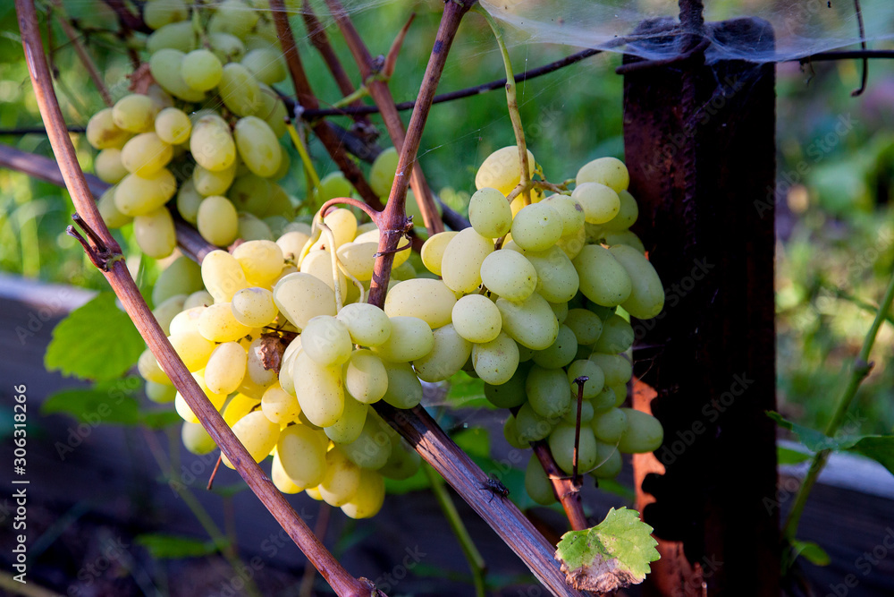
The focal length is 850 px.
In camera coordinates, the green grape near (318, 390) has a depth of 269mm.
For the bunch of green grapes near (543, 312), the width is 119mm.
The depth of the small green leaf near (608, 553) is 279mm.
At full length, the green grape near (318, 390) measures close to 25mm.
